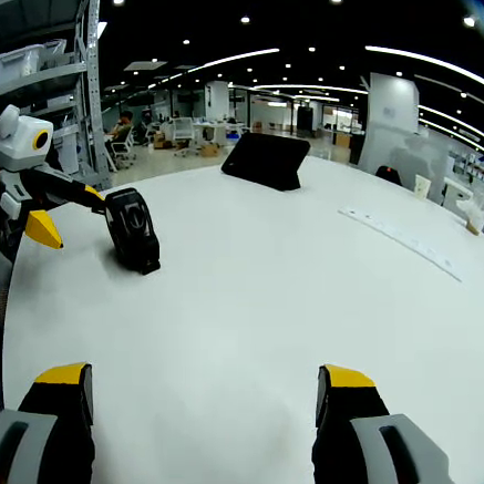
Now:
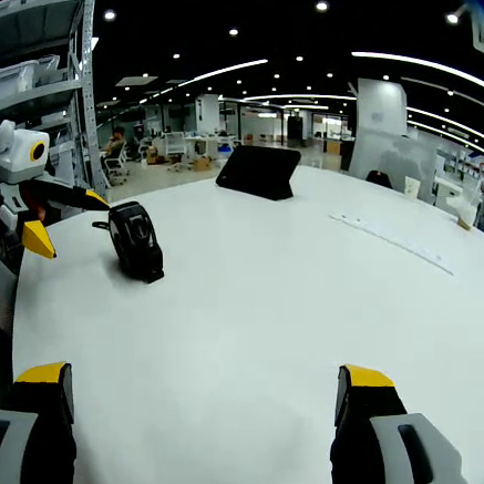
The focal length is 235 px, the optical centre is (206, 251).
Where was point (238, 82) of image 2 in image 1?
[249, 70]
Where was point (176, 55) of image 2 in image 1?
[186, 41]
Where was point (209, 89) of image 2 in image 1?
[219, 76]
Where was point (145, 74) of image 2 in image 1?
[154, 59]
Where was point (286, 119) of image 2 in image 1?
[296, 108]
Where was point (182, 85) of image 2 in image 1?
[191, 71]
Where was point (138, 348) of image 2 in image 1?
[130, 344]
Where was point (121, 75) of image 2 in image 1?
[129, 60]
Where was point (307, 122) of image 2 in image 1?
[317, 113]
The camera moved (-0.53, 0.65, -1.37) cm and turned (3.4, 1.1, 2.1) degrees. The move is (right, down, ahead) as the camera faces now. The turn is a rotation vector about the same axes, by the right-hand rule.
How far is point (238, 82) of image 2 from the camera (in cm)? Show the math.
Same point in image 1: (249, 70)
Lens distortion: too large to triangulate
Estimated depth ≈ 483.7 cm
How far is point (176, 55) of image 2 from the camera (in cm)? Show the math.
Same point in image 1: (186, 41)
Lens distortion: too large to triangulate
Estimated depth ≈ 350.5 cm
